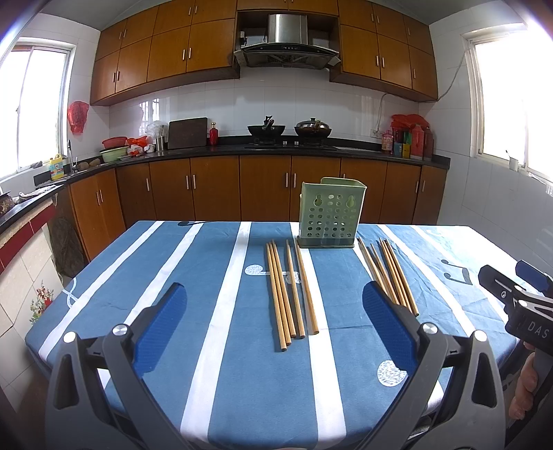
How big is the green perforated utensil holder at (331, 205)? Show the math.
Physical span ≈ 15.8 cm
Edge pixels: (330, 247), (334, 177)
Apparent span = √((334 − 330)² + (247 − 177)²) = 70 px
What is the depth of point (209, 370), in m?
0.19
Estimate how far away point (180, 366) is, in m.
0.19
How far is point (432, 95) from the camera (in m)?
1.41
